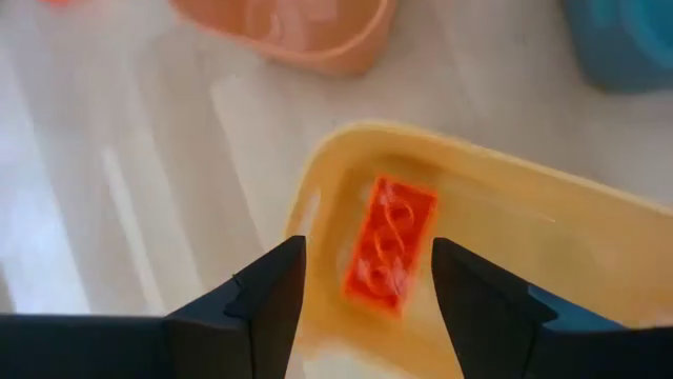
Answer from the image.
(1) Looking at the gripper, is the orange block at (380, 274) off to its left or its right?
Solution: Right
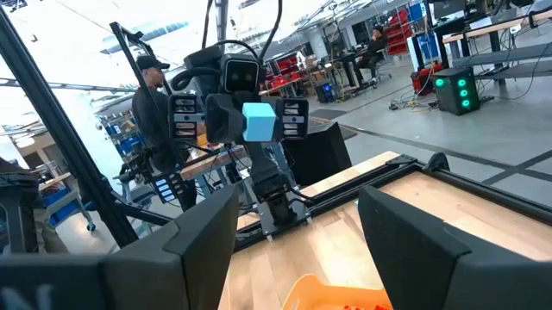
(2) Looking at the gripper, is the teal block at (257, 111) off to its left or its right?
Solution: Left
